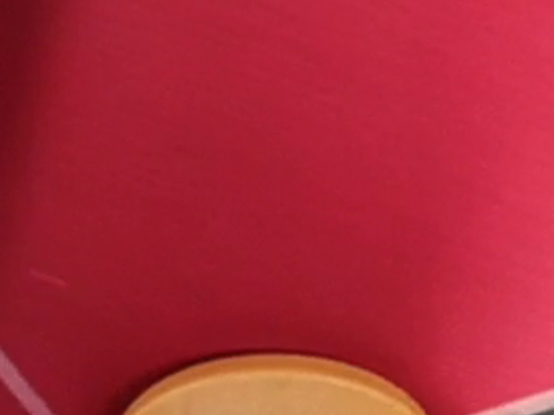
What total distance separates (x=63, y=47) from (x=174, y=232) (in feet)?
0.081

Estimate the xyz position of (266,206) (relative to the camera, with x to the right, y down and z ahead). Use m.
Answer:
(-0.001, 0.000, 0.076)

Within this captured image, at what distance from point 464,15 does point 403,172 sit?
1.8 cm

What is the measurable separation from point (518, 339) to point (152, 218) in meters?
0.049

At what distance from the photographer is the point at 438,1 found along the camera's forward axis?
0.206ft

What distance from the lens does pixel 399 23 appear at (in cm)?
6.4

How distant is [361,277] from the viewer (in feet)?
0.262

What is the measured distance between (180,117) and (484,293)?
0.138 ft

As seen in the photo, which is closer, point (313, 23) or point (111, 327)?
point (313, 23)

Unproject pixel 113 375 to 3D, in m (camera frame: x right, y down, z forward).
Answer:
(-0.022, 0.024, 0.091)

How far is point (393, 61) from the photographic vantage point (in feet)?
0.217

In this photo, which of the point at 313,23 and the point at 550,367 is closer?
the point at 313,23

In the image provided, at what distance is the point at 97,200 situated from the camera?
77 mm

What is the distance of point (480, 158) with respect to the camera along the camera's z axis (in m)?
0.071

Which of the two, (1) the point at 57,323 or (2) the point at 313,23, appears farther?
(1) the point at 57,323

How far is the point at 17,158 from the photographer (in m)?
0.074

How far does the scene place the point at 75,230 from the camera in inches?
3.10

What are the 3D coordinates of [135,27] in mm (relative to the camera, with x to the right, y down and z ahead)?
(-14, -18, 66)

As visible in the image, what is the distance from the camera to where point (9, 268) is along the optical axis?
8.3cm
